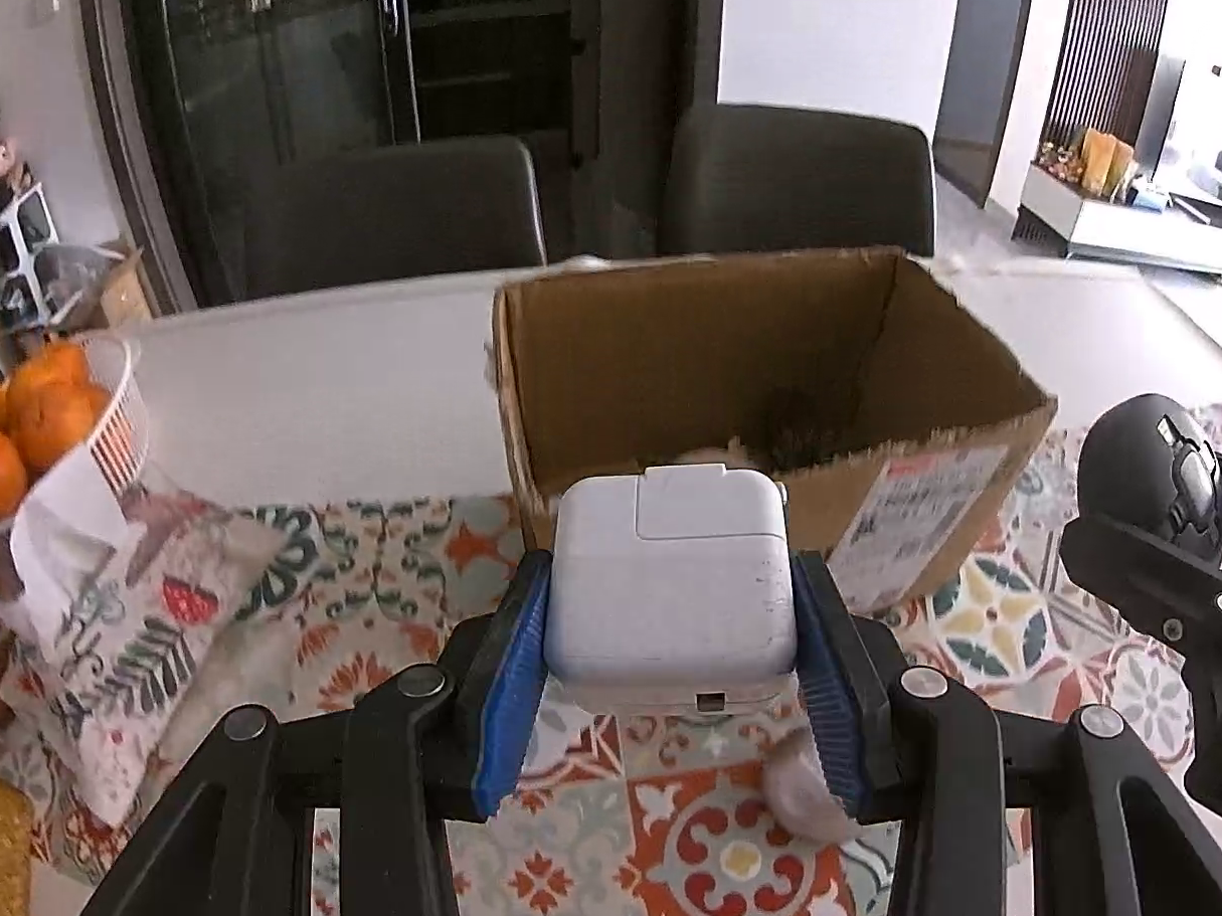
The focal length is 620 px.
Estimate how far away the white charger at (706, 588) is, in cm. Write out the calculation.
Physical span ~ 4.1 cm
Endpoints: (551, 588), (791, 588)
Apparent span = 791 - 551 = 240 px
Depth = focal length * physical span / apparent span = 620 * 4.1 / 240 = 10.6 cm
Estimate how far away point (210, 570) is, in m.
0.277
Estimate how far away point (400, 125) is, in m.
1.264
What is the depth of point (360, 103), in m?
1.212
